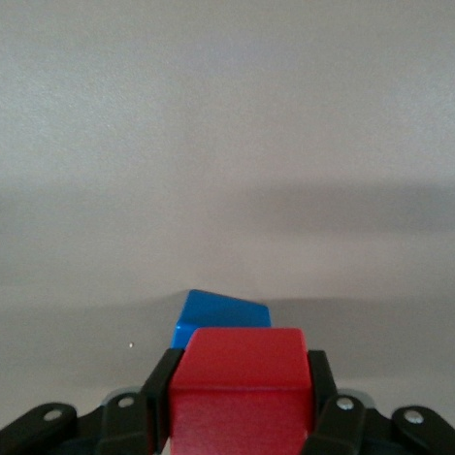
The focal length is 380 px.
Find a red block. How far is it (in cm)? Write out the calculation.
Position in the image: (240, 392)
Endpoints: (169, 396), (312, 396)
Span in the image = 312 - 169 = 143 px
Real span ≈ 4.8 cm
Distance from the camera = focal length × real span / span in the image = 380 × 4.8 / 143 = 12.8 cm
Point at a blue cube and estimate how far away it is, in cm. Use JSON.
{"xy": [217, 314], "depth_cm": 20.2}
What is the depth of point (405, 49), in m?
0.20
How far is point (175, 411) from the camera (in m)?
0.13
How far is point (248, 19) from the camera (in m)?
0.20
